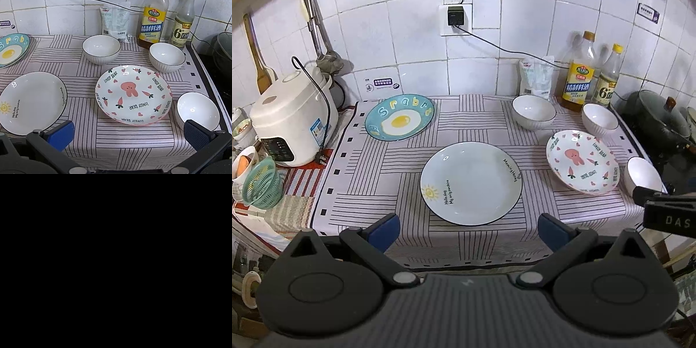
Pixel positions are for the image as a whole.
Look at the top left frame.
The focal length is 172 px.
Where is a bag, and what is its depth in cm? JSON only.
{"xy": [116, 21], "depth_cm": 56.8}
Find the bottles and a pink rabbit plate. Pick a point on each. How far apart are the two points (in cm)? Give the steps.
Bottles: at (154, 17), depth: about 53.4 cm
Pink rabbit plate: at (133, 94), depth: about 46.2 cm
Difference in the image plane: about 25.8 cm
Depth difference = 53.4 - 46.2 = 7.2 cm
Total distance = sqrt(difference in the image plane^2 + depth difference^2) = sqrt(25.8^2 + 7.2^2) = 26.8 cm
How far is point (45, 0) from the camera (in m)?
0.524
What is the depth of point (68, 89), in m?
0.457
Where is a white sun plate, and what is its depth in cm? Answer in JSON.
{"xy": [32, 102], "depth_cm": 40.5}
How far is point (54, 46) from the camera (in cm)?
58.1
